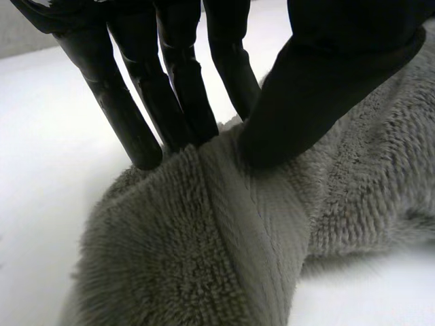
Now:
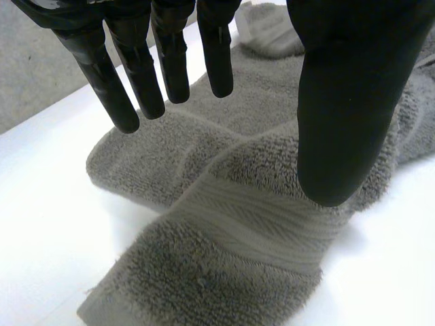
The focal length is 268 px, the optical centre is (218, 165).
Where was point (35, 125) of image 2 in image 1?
[9, 66]
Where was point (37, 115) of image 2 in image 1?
[17, 56]
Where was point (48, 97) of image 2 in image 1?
[36, 42]
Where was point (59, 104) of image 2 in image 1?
[44, 52]
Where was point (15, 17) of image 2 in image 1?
out of view
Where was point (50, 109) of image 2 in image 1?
[33, 54]
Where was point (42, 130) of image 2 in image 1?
[13, 72]
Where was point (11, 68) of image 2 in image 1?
out of view
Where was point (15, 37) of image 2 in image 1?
out of view
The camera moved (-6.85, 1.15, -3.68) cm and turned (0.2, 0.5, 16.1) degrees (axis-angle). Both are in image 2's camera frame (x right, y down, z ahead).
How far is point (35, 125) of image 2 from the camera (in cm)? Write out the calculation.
Same point in image 1: (9, 66)
Lens distortion: small
Corrected for the turn = (9, 66) rotated by (-0.2, -0.5, -16.1) degrees = (-14, 129)
Disparity in x = -14 - 35 = -49 px
Pixels from centre = -14 - 218 = -232 px
Depth = (focal length · move right - pixels from centre · move ahead) / disparity = (268 · (-6.85) - (-232) · (-3.68)) / (-49) = (-1835.8 - 853.76) / (-49) = -2689.56 / (-49) = 54.9 cm
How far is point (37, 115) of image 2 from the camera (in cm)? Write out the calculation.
Same point in image 1: (17, 56)
Lens distortion: small
Corrected for the turn = (17, 56) rotated by (-0.2, -0.5, -16.1) degrees = (-9, 117)
Disparity in x = -9 - 37 = -46 px
Pixels from centre = -9 - 218 = -227 px
Depth = (focal length · move right - pixels from centre · move ahead) / disparity = (268 · (-6.85) - (-227) · (-3.68)) / (-46) = (-1835.8 - 835.36) / (-46) = -2671.16 / (-46) = 58.1 cm
